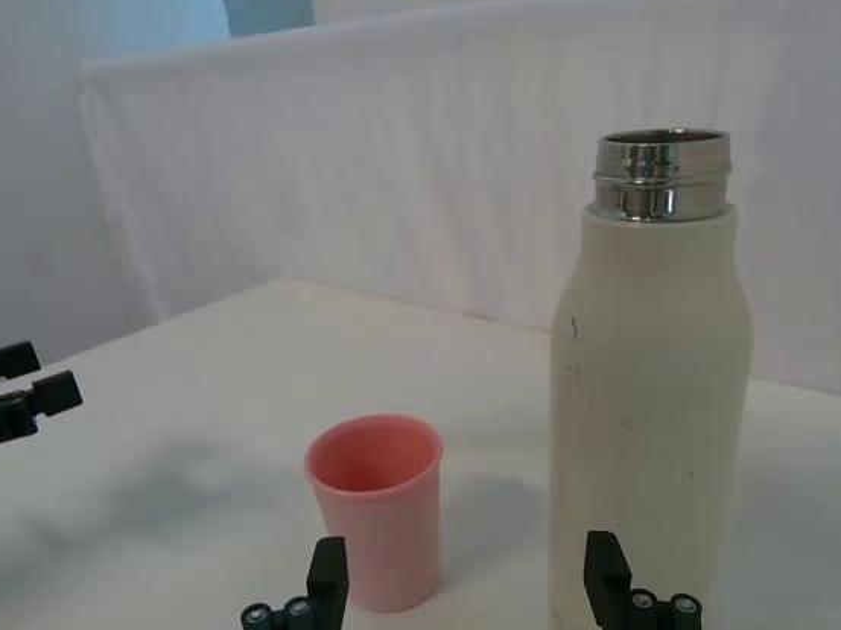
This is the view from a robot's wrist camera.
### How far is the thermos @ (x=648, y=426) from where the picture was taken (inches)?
Approximately 7.8 in.

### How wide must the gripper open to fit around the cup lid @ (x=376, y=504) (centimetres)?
Around 5.6 cm, I'd say.

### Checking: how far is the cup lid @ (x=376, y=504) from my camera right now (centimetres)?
26.5 cm, roughly.

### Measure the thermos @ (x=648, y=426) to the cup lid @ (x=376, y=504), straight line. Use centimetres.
About 12.5 cm.

